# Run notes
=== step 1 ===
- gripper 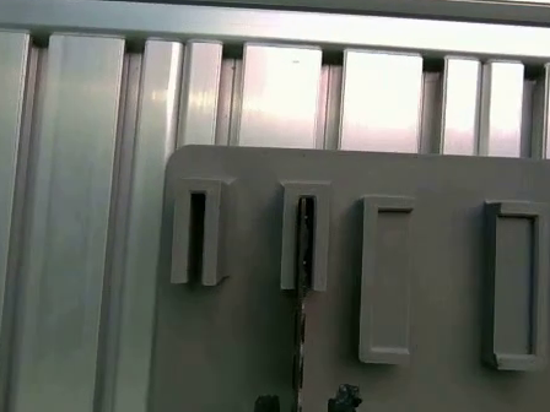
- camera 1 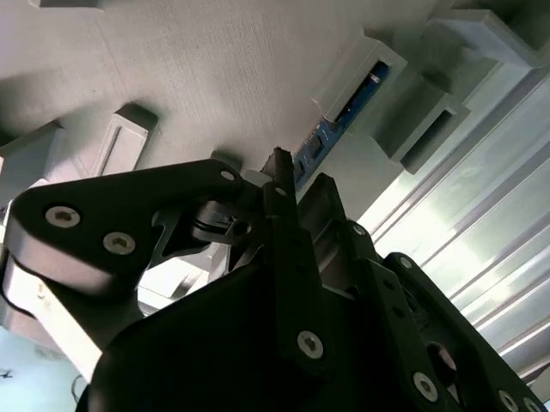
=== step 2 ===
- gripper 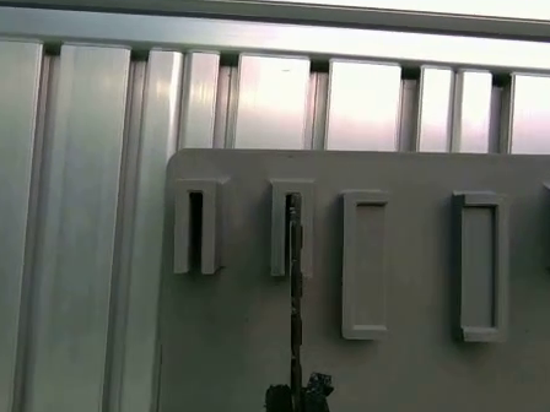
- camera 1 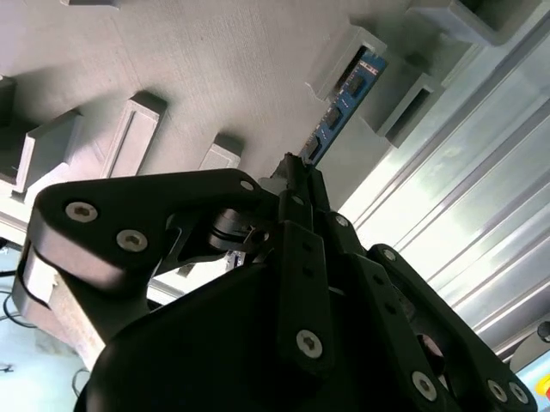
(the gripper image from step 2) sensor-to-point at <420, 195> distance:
20 centimetres.
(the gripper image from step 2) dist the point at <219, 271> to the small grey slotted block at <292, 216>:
4 centimetres.
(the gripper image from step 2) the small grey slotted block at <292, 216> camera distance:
19 centimetres.
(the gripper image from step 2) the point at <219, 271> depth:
20 centimetres.
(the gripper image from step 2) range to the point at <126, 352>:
21 centimetres.
